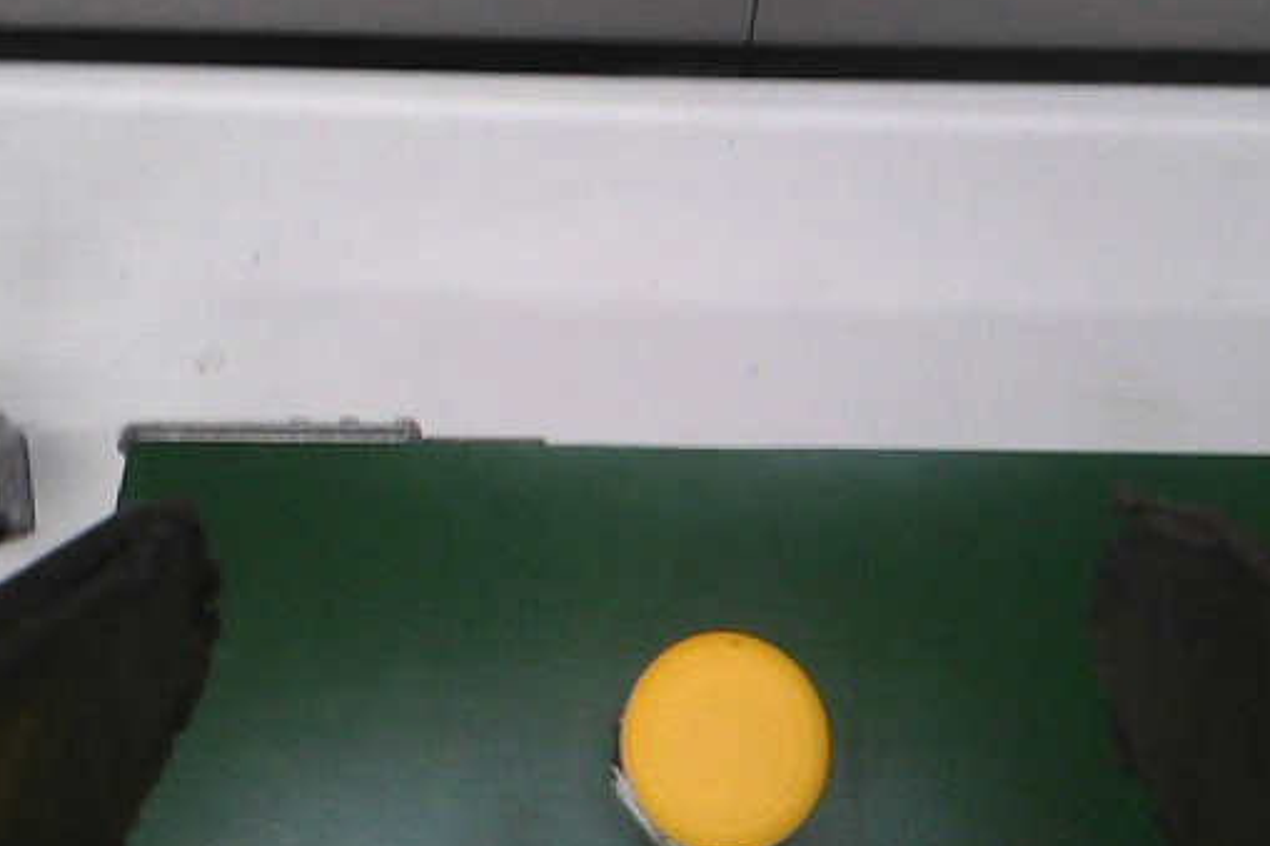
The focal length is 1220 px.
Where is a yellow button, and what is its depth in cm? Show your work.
Position in the image: (722, 727)
Edge pixels: (622, 744), (829, 744)
Span in pixels = 829 − 622 = 207 px
Physical span ≈ 3.5 cm
Depth = focal length × physical span ÷ span in pixels = 1220 × 3.5 ÷ 207 = 20.6 cm
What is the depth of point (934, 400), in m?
0.39
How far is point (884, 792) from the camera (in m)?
0.28
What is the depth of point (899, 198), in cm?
42.9
